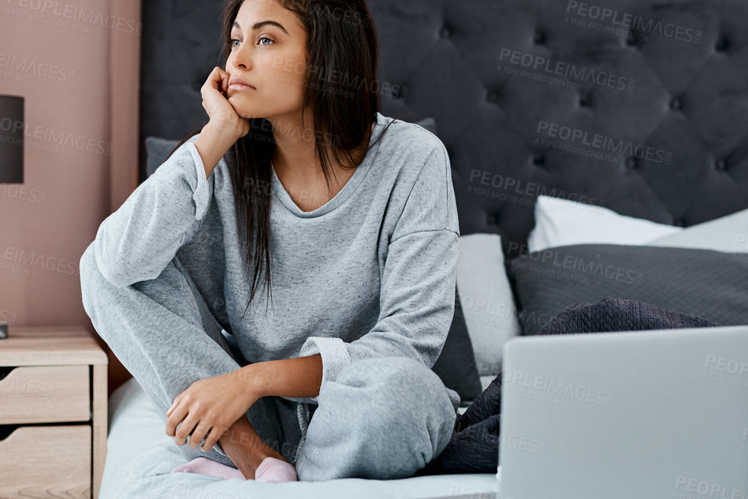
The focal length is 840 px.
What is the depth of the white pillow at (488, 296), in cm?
192.1
